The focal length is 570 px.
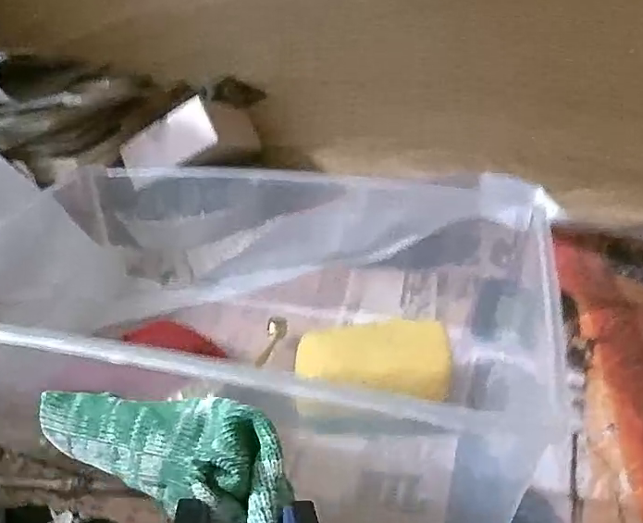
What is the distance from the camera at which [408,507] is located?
0.157m

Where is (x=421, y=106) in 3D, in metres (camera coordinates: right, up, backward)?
(0.069, 0.107, -0.379)

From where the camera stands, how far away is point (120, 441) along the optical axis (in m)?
0.129

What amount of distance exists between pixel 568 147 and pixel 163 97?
0.270m

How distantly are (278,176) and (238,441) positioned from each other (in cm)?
18.8

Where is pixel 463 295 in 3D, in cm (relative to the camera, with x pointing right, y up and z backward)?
(8.1, -1.7, -31.8)

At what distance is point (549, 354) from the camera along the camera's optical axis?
15.9 centimetres

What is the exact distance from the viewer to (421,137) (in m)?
0.388

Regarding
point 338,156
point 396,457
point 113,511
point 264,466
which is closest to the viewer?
point 264,466

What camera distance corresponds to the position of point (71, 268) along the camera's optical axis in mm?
309

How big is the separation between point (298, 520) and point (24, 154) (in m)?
0.334

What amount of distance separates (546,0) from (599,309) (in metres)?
0.192

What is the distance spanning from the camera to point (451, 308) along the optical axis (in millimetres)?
313

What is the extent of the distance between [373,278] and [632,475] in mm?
181

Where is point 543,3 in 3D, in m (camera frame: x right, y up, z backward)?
(0.143, 0.169, -0.319)

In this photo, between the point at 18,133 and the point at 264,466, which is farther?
the point at 18,133

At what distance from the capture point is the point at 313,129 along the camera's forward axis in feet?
1.345

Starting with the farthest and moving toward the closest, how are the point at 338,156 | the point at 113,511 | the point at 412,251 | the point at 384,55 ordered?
the point at 338,156 > the point at 384,55 > the point at 412,251 > the point at 113,511

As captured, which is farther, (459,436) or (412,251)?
(412,251)

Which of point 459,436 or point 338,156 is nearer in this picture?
point 459,436

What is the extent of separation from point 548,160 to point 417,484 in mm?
284

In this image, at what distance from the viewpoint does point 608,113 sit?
336 millimetres

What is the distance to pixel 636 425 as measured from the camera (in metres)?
0.225
